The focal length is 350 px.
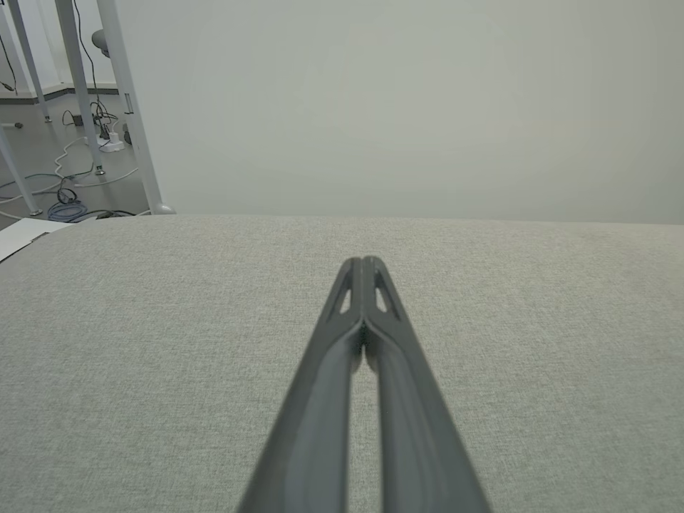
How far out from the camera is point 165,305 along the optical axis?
0.985ft

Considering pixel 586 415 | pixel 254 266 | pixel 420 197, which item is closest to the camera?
pixel 586 415

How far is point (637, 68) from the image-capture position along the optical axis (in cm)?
55.3

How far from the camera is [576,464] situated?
20.4 centimetres

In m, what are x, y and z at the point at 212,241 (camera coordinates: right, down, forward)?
(-0.144, -0.018, 0.390)

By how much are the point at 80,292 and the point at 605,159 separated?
852 millimetres

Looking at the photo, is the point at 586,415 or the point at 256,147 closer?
the point at 586,415

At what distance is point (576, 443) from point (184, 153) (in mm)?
692

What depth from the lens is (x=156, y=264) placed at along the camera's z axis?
0.350m

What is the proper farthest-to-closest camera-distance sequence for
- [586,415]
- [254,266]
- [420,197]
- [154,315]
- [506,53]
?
[420,197] → [506,53] → [254,266] → [154,315] → [586,415]

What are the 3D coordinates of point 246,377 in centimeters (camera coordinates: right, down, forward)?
(-6.6, 8.4, 24.5)

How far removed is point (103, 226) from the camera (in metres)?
0.428

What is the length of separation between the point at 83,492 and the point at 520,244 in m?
0.442

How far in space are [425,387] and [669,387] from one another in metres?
0.299

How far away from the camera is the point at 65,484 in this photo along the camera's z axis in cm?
18.9

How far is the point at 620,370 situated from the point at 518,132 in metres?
0.495

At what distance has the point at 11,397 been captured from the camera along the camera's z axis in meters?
0.229

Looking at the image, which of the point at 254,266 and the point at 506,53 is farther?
the point at 506,53

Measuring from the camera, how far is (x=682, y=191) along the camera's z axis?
690 millimetres

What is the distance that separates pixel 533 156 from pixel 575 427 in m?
0.564

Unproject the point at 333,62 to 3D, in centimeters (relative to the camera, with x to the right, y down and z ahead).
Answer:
(-1.5, -31.7, 55.3)

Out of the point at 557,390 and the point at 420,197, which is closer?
the point at 557,390

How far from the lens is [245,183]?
0.681 meters
